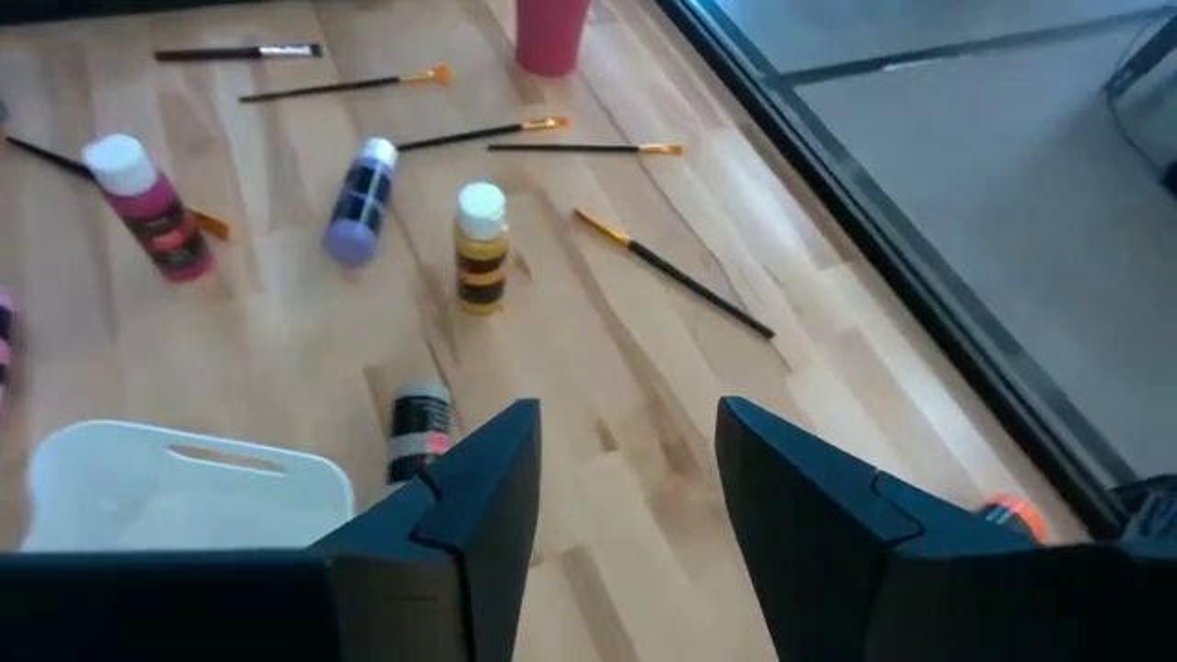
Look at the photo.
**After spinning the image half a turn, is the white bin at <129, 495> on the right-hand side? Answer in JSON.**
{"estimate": "yes"}

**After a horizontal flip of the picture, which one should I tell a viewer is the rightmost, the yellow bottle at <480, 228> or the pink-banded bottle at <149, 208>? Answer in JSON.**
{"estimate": "the pink-banded bottle"}

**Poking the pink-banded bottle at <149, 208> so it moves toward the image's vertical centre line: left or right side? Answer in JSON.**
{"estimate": "left"}

